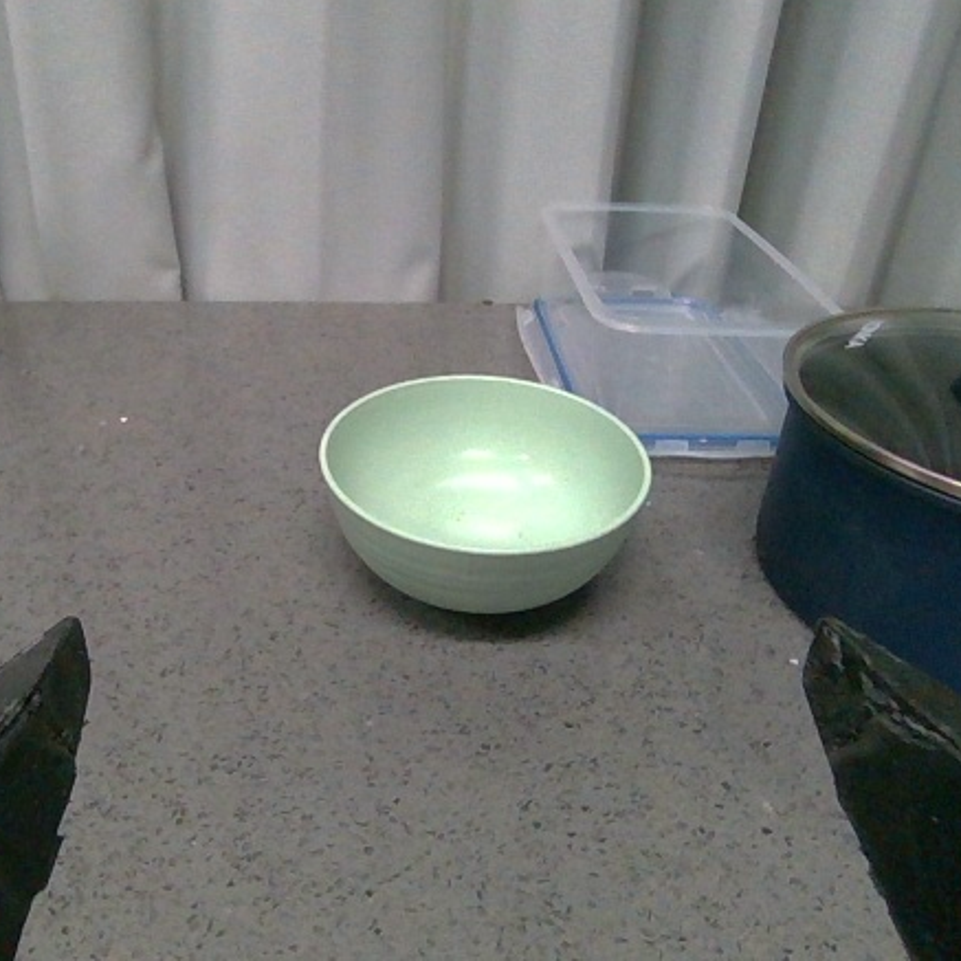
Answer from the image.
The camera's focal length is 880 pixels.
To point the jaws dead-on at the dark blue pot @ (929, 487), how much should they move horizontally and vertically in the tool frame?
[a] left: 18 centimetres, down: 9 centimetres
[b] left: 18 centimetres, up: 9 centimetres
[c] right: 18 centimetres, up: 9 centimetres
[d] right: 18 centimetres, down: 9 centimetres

d

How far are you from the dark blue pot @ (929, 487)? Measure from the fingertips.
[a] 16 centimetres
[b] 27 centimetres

b

